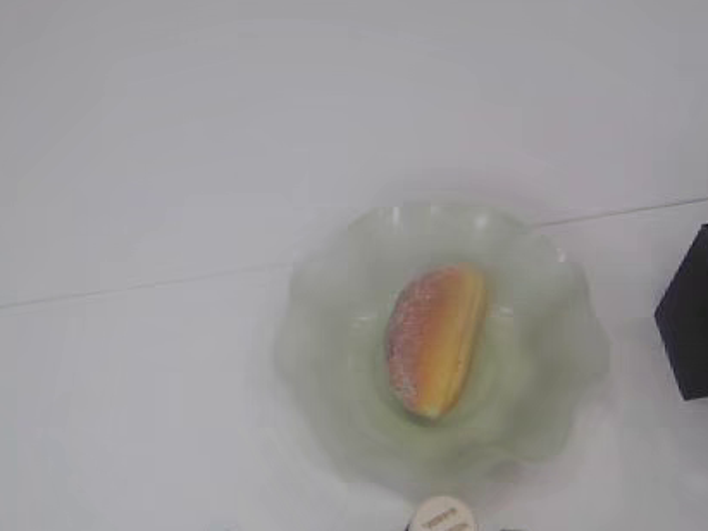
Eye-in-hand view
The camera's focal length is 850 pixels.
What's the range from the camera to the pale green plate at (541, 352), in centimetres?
59.1
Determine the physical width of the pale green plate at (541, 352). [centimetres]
21.0
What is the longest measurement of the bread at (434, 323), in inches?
4.2
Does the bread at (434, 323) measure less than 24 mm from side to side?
Nope.
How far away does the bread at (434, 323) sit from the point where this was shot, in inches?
21.9
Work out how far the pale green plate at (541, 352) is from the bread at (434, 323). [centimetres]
8.8
